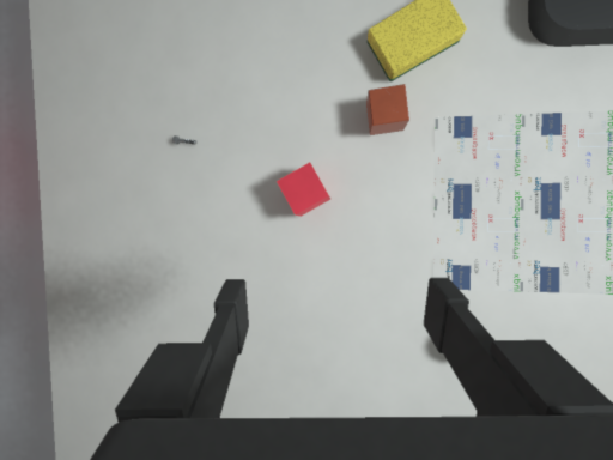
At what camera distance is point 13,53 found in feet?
3.83

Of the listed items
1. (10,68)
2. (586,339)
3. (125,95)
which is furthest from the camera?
(10,68)

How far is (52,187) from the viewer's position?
1.503 ft

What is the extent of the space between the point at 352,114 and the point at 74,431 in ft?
1.92

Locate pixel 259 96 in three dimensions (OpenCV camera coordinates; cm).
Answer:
(-6.2, -17.5, 41.8)

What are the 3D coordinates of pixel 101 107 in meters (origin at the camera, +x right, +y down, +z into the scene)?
(-0.288, -0.172, 0.447)

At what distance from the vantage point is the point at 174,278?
17.12 inches

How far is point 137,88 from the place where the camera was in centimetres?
44.0

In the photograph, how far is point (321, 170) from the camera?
0.41 m

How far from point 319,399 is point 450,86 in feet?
1.39

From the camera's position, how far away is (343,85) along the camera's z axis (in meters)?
0.40

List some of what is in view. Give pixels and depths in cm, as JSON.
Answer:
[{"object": "bolt", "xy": [178, 140], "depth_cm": 42.4}, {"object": "sponge", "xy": [414, 35], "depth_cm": 36.7}, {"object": "cube", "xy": [303, 189], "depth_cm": 36.6}]

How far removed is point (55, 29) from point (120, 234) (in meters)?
0.31

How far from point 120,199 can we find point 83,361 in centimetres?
23.6

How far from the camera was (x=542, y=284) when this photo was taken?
37.5cm

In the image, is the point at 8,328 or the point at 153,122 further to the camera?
the point at 8,328

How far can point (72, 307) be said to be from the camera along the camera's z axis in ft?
1.49

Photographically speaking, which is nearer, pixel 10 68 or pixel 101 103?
pixel 101 103
